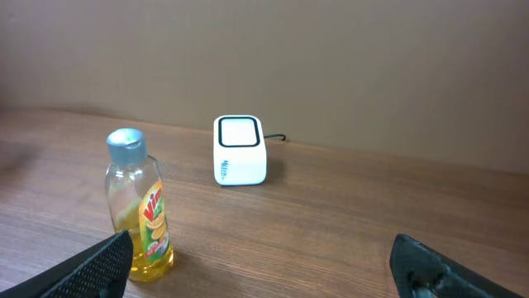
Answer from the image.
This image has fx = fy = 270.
From the end effector fingertips to the bottle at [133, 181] it is 0.19 m.
